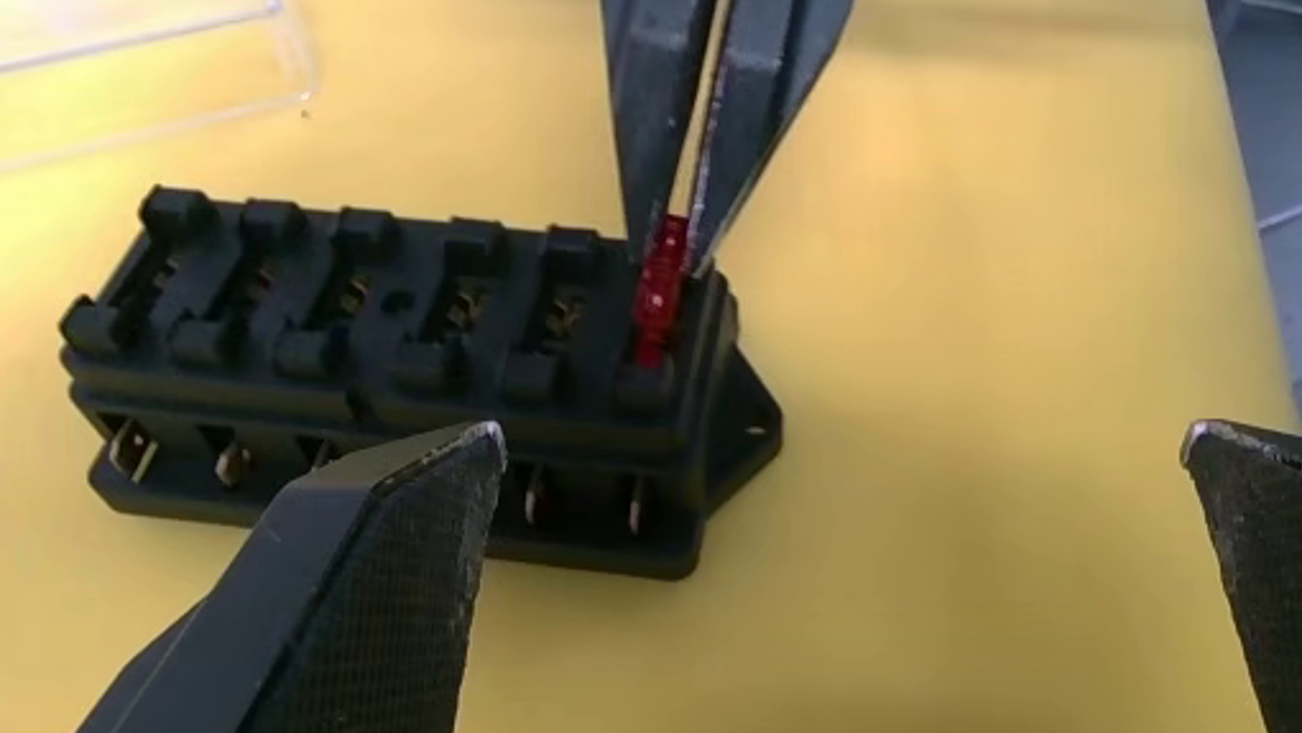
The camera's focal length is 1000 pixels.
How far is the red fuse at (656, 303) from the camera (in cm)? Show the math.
Real size ≈ 2.2 cm
Edges: (643, 366), (675, 216)
Size in pixels = √((675 − 643)² + (366 − 216)²) = 153 px
Distance = focal length × real size / size in pixels = 1000 × 2.2 / 153 = 14.4 cm
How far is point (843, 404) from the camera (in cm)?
16.8
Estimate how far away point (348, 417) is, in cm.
13.7
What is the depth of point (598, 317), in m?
0.141
